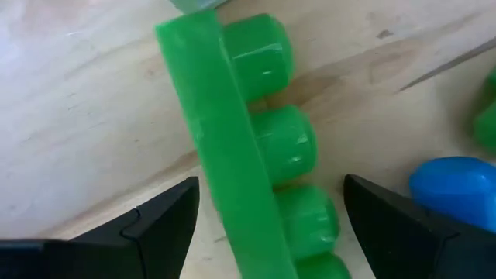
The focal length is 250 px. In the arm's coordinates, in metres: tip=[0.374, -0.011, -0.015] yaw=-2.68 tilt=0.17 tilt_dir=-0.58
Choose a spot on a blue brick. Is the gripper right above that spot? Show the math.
Blue brick: pixel (453, 187)
Spot straight below the gripper: (273, 185)
Error right in the image ~ 0.059 m
Error up in the image ~ 0.010 m
Image right, in the arm's axes = (cos(yaw), sin(yaw)) = (cos(-2.68), sin(-2.68)) = (-0.895, -0.445)
Image up, in the arm's axes = (-sin(yaw), cos(yaw)) = (0.445, -0.895)
Move = error right * image right + error up * image up = 0.059 * (-0.895, -0.445) + 0.010 * (0.445, -0.895) = (-0.048, -0.035) m
New position = tip + move = (0.374, -0.011) + (-0.048, -0.035) = (0.326, -0.046) m
Length of the move = sqrt((-0.048)**2 + (-0.035)**2) = 0.059 m
Lined up (within 0.02 m)? 0.059 >= 0.02, so no
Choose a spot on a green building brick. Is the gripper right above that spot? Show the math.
Green building brick: pixel (248, 146)
Spot straight below the gripper: (273, 185)
Error right in the image ~ -0.008 m
Error up in the image ~ 0.024 m
Image right, in the arm's axes = (cos(yaw), sin(yaw)) = (cos(-2.68), sin(-2.68)) = (-0.895, -0.445)
Image up, in the arm's axes = (-sin(yaw), cos(yaw)) = (0.445, -0.895)
Move = error right * image right + error up * image up = -0.008 * (-0.895, -0.445) + 0.024 * (0.445, -0.895) = (0.018, -0.018) m
New position = tip + move = (0.374, -0.011) + (0.018, -0.018) = (0.392, -0.029) m
Length of the move = sqrt(0.018**2 + (-0.018)**2) = 0.025 m
Lined up (within 0.02 m)? 0.025 >= 0.02, so no
